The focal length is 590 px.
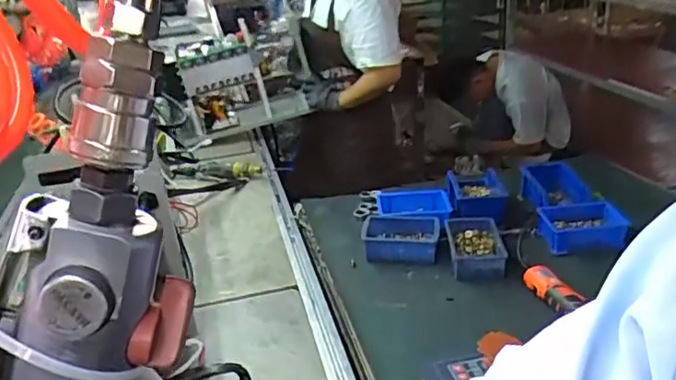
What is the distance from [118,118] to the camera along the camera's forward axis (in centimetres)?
16.0

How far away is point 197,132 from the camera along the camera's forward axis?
1833mm

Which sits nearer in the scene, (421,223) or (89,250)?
(89,250)

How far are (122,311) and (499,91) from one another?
8.652ft

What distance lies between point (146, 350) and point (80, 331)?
25 mm

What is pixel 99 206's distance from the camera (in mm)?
167

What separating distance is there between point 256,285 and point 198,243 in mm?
188

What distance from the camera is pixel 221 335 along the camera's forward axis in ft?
3.182

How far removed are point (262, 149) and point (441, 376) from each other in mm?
1096

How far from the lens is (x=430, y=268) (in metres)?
1.086

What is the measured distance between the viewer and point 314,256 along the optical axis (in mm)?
1158

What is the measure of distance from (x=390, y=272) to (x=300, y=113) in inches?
38.93

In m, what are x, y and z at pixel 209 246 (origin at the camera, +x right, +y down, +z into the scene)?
(-0.261, 0.115, 1.191)

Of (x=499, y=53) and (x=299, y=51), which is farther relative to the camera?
(x=499, y=53)

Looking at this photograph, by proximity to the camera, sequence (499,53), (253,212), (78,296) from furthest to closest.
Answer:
(499,53) > (253,212) > (78,296)

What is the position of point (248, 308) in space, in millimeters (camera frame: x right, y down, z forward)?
(-160, 211, 1045)

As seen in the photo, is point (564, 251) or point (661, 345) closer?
point (661, 345)

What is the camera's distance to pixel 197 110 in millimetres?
1843

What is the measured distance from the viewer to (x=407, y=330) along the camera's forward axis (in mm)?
931

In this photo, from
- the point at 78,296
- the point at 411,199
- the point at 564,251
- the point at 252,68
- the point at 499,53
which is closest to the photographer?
the point at 78,296

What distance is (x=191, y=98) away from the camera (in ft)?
6.054

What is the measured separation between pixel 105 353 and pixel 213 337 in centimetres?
82.6

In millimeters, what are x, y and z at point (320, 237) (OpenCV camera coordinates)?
(-34, 95, 1174)
